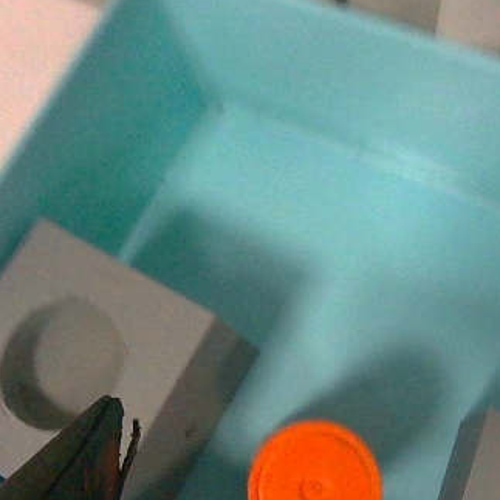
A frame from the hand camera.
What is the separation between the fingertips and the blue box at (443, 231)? Around 9.1 inches to the blue box.
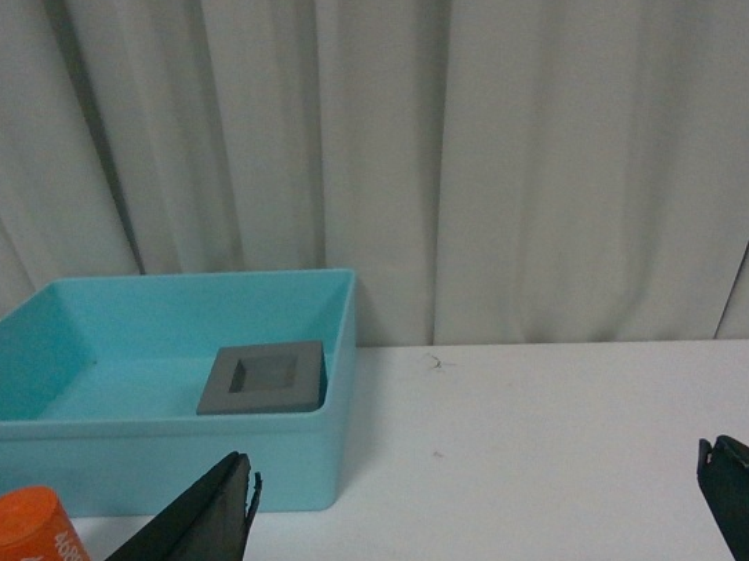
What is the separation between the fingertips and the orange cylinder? Around 12.8 inches to the orange cylinder.
